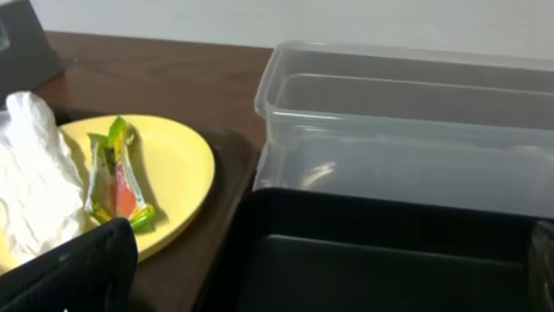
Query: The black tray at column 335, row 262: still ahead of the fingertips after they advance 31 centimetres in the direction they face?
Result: no
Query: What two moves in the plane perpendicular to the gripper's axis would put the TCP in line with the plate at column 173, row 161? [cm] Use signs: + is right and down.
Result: (-14.1, 12.2)
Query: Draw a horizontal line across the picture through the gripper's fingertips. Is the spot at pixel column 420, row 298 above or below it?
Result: below
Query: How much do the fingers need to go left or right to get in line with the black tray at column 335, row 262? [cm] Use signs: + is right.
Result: 0.7
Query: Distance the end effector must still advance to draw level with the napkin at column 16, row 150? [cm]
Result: 20.9
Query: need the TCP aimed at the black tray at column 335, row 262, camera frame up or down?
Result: down
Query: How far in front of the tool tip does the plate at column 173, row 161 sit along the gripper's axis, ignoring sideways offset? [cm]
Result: 23.7
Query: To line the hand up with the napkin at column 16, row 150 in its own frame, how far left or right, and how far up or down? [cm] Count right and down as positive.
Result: (-25.9, 9.5)
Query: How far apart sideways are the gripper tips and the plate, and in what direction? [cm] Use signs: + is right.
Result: -14.1
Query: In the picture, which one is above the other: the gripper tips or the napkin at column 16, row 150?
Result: the napkin at column 16, row 150
